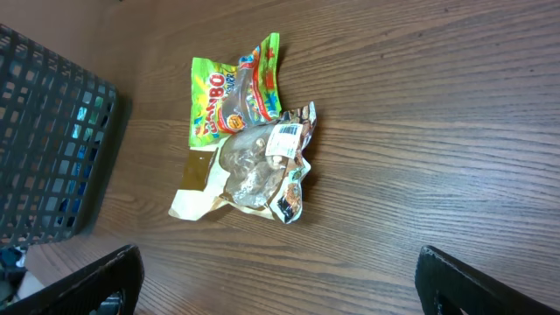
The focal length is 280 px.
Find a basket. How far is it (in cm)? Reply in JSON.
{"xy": [63, 112], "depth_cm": 53.4}
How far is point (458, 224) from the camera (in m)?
0.26
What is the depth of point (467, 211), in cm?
25.9
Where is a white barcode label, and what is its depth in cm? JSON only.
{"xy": [283, 143], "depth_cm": 35.0}
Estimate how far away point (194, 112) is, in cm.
46.6
